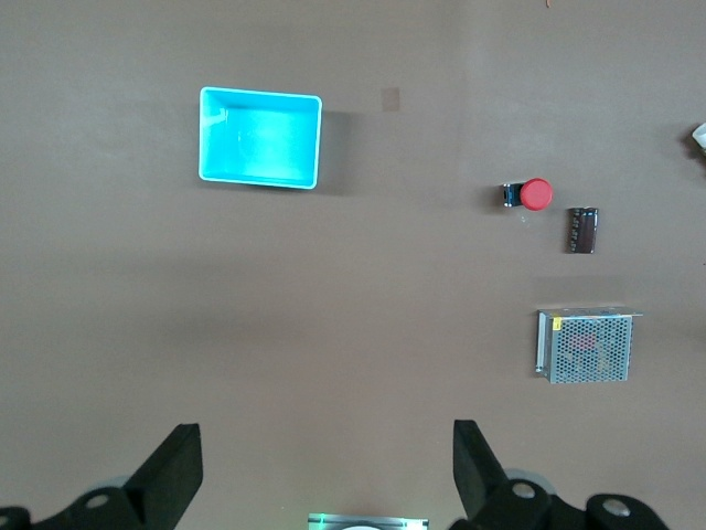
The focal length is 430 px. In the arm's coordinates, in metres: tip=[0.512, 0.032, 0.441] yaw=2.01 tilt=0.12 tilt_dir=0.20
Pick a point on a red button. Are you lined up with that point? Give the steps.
Red button: pixel (535, 193)
Spot straight below the gripper: (358, 249)
Gap right in the image ≈ 0.215 m
Gap up in the image ≈ 0.077 m
Image right, in the arm's axes = (cos(yaw), sin(yaw)) = (cos(2.01), sin(2.01)) = (-0.425, 0.905)
Image up, in the arm's axes = (-sin(yaw), cos(yaw)) = (-0.905, -0.425)
Move = gap right × image right + gap up × image up = 0.215 × (-0.425, 0.905) + 0.077 × (-0.905, -0.425) = (-0.161, 0.162) m
New position = tip + move = (0.512, 0.032) + (-0.161, 0.162) = (0.351, 0.194) m
Length of the move = √((-0.161)² + 0.162²) = 0.228 m
Lined up (within 0.02 m)? 0.228 ≥ 0.02, so no
